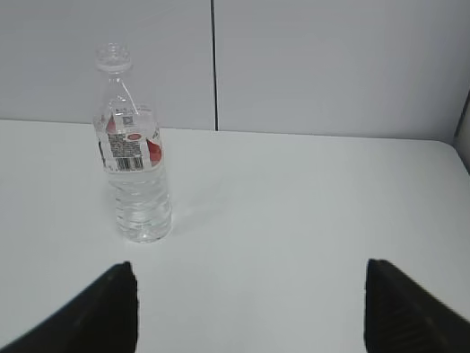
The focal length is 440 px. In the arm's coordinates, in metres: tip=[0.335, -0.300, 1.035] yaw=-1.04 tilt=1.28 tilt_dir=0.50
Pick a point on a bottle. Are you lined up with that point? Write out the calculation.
Bottle: at (125, 123)
Where the gripper would land if it went straight down: below the image
Error right in the image ≈ -0.101 m
Error up in the image ≈ 0.305 m
Image right, in the arm's axes = (cos(yaw), sin(yaw)) = (cos(-1.04), sin(-1.04)) = (0.506, -0.862)
Image up, in the arm's axes = (-sin(yaw), cos(yaw)) = (0.862, 0.506)
Move = error right · image right + error up · image up = -0.101 · (0.506, -0.862) + 0.305 · (0.862, 0.506) = (0.212, 0.241) m
New position = tip + move = (0.335, -0.300) + (0.212, 0.241) = (0.547, -0.059) m
Length of the move = √(0.212² + 0.241²) = 0.321 m
Lined up (within 0.02 m)? 0.321 ≥ 0.02, so no
